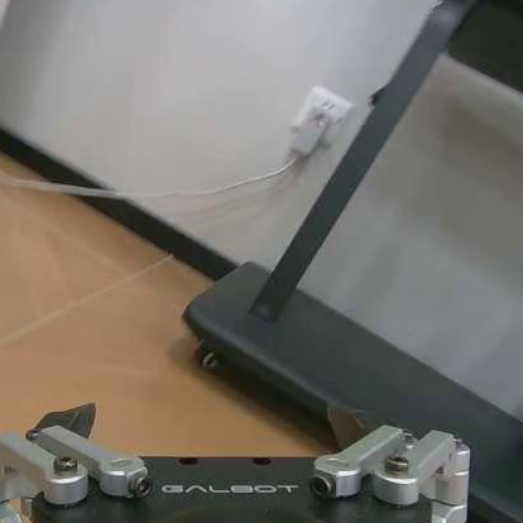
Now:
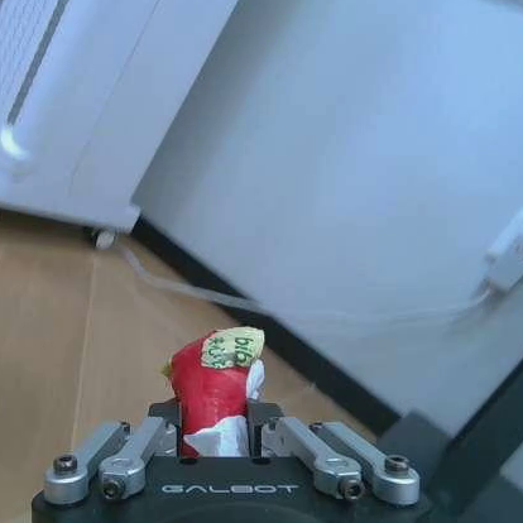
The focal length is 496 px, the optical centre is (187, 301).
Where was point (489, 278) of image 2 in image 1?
[294, 146]
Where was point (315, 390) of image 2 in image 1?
[172, 259]
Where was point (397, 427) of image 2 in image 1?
[233, 274]
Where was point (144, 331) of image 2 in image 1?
[14, 226]
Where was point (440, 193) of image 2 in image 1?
[253, 76]
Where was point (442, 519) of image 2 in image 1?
[261, 324]
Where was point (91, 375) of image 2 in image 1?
out of view
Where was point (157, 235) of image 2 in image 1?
[7, 137]
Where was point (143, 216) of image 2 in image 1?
out of view
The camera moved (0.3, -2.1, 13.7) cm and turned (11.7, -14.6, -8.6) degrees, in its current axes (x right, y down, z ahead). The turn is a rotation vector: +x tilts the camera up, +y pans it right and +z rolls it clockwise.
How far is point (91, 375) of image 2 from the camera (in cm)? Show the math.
Match in image 1: out of view, so can't triangulate
Depth by eye ≈ 55.0 cm
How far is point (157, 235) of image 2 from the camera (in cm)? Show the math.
Match in image 1: (7, 137)
Lens distortion: small
Without the rotation = (7, 137) rotated by (-11.7, 14.6, 8.6) degrees = (162, 236)
Parallax in x = 162 - 157 = 5 px, too small to triangulate
Depth by eye ≈ 111.0 cm
